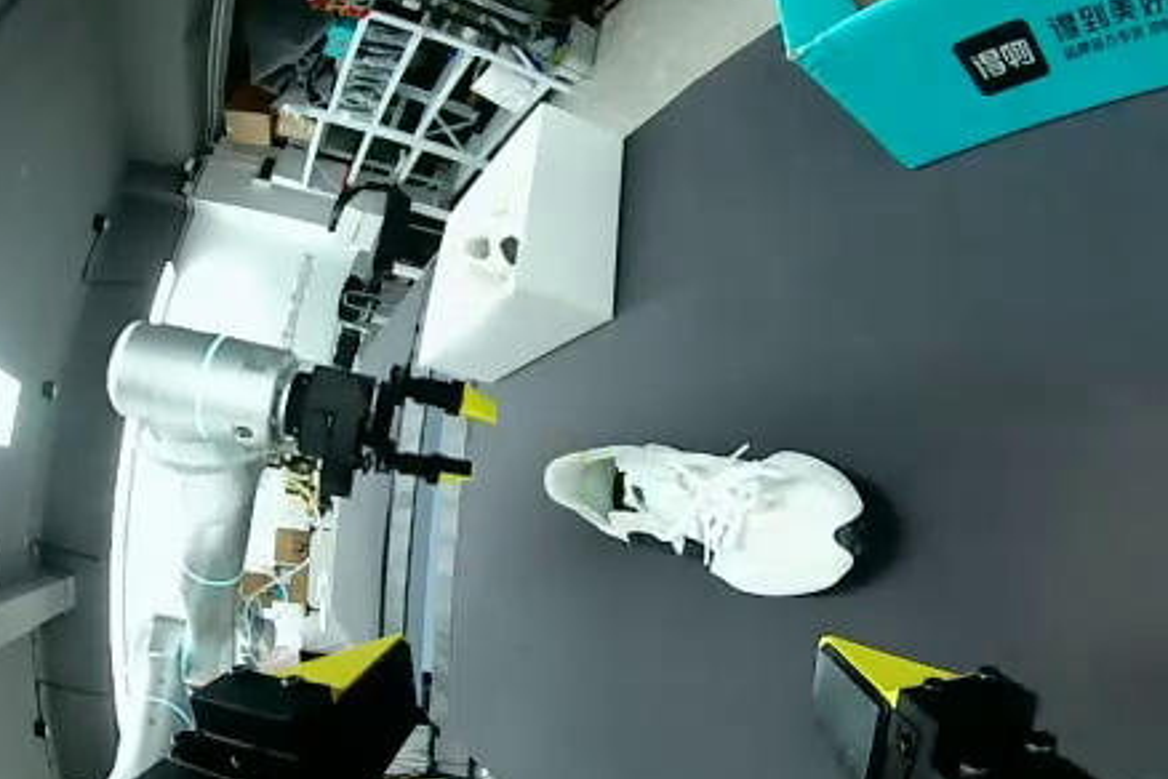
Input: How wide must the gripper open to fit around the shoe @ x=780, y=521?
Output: 3.3 in
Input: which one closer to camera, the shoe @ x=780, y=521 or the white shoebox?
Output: the shoe
